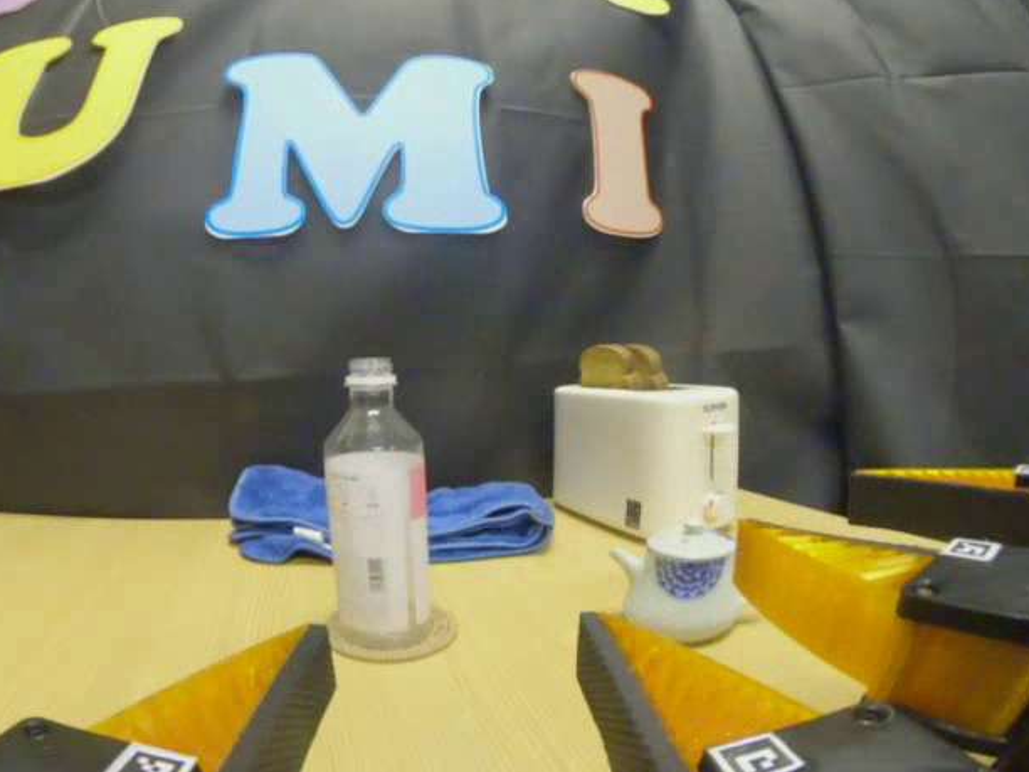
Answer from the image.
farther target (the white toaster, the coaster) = white toaster
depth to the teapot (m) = 0.306
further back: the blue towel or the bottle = blue towel
